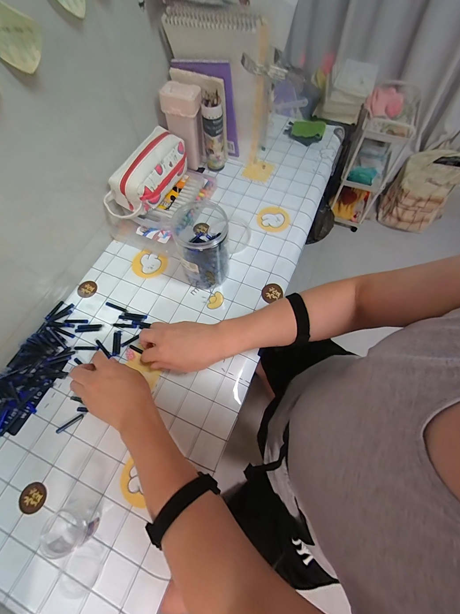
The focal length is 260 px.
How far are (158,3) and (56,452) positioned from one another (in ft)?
2.689

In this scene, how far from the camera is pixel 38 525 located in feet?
1.267

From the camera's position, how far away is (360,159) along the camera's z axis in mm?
1484

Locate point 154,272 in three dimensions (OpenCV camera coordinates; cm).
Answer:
(-16.9, -7.6, 58.3)

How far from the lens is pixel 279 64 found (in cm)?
57.2

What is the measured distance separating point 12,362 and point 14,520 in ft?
0.812

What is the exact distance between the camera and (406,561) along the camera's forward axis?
7.49 inches

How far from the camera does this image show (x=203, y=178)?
66.0cm

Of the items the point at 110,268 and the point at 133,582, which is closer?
the point at 133,582

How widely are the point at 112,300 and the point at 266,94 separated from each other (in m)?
0.592

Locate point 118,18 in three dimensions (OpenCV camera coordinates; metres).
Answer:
(-0.192, -0.494, 0.447)

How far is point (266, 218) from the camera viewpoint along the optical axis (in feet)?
2.134

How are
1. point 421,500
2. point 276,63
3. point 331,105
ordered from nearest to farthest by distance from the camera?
point 421,500 < point 276,63 < point 331,105

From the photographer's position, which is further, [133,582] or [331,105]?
[331,105]

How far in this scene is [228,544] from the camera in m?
0.273

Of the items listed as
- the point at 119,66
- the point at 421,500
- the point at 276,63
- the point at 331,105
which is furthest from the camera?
the point at 331,105

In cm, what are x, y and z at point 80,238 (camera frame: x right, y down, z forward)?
(-31.2, -14.3, 54.3)

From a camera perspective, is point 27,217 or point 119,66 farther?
point 119,66

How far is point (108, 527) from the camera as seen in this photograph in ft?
1.265

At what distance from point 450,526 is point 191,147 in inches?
30.88

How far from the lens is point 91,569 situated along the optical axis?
0.365 m

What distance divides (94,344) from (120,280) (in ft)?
0.484

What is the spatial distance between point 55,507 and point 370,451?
0.452 metres
